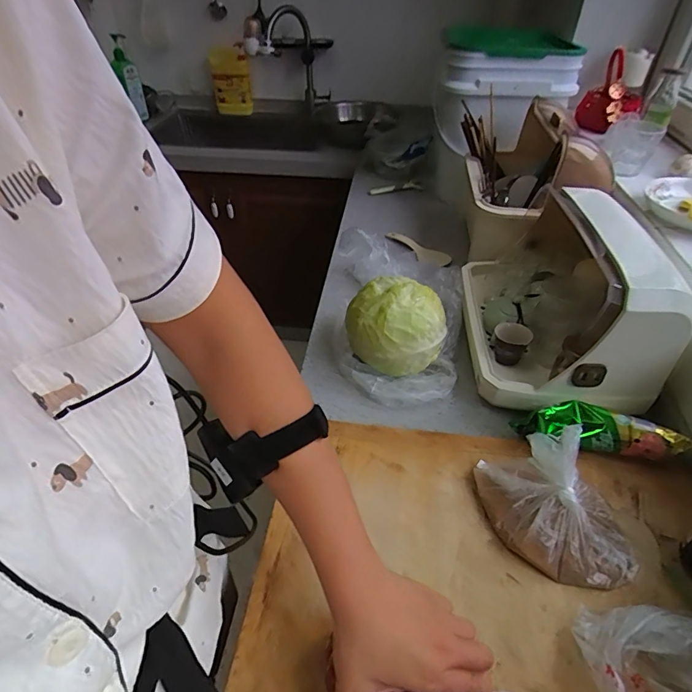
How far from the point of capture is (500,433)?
2.134 ft

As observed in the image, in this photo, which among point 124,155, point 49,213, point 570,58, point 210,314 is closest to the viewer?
point 49,213

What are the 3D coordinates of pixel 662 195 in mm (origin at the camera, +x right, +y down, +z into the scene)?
(552, -263, 787)

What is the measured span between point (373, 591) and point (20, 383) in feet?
0.92

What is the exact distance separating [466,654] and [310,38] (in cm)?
174.2

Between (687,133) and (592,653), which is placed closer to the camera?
(592,653)

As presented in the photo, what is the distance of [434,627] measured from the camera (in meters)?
0.37

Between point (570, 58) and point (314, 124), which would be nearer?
point (570, 58)

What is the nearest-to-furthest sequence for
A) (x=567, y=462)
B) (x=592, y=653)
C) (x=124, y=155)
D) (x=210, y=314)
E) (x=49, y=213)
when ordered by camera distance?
(x=49, y=213) < (x=124, y=155) < (x=210, y=314) < (x=592, y=653) < (x=567, y=462)

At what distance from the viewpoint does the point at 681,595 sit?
473 millimetres

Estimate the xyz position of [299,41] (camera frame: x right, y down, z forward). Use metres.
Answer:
(-0.159, -1.030, 1.527)

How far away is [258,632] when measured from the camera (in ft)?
1.44

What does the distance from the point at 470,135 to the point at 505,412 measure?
63.3cm

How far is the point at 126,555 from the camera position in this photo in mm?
261

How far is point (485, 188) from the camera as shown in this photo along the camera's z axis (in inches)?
34.60

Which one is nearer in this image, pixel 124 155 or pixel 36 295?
pixel 36 295

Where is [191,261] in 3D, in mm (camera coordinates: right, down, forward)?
(-98, -53, 286)

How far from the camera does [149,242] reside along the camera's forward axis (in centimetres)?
25.2

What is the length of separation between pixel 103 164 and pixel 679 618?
22.78 inches

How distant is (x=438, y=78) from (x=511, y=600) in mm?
1048

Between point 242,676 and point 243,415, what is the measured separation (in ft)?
0.87

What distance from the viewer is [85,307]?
0.22 metres

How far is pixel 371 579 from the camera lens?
0.35 meters
